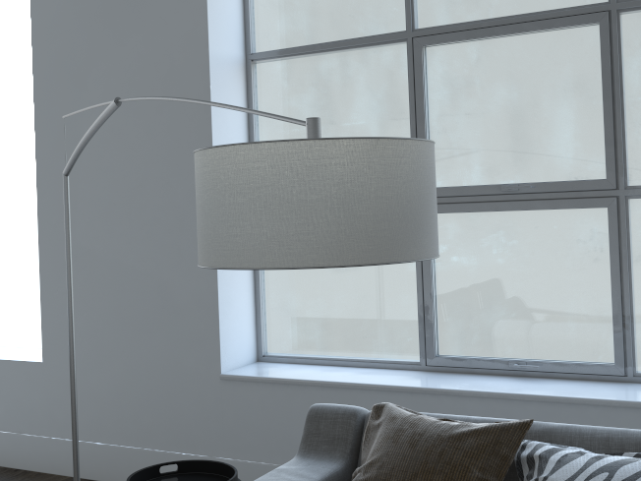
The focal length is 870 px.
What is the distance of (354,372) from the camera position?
409 centimetres

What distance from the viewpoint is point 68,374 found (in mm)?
4656

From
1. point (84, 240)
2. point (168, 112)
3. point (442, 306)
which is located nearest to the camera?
point (168, 112)

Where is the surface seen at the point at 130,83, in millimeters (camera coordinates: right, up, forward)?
(-963, 796, 4372)

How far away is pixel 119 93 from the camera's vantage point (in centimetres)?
441

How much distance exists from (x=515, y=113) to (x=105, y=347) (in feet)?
47.7

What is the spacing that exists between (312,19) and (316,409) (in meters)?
14.5

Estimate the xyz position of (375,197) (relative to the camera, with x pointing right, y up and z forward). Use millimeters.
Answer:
(86, 69, 1375)

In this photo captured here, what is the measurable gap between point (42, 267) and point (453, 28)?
2.51 metres

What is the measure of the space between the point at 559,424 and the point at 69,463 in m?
2.92

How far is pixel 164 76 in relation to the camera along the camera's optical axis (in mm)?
4270

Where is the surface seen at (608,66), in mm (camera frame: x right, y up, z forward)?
(1194, 723, 3593)

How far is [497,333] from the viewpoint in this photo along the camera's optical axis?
57.6ft

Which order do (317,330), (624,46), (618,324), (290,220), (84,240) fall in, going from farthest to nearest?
(624,46) > (317,330) > (84,240) > (618,324) > (290,220)

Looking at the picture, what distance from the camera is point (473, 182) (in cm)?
1735

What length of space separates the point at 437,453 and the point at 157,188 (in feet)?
7.43

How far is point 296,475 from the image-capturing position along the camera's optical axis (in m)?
2.74

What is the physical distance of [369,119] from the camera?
16.7 m

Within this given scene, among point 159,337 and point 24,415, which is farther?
point 24,415

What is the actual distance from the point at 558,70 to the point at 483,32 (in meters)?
15.9

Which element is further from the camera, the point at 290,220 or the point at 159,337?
the point at 159,337

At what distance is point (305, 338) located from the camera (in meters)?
15.5
